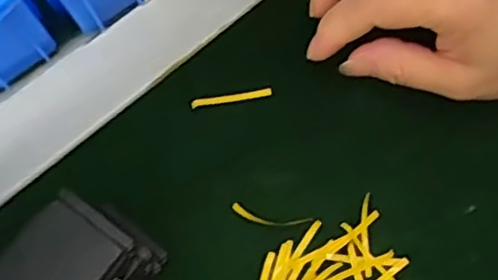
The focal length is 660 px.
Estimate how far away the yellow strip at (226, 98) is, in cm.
32.3
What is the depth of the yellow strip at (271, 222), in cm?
30.6
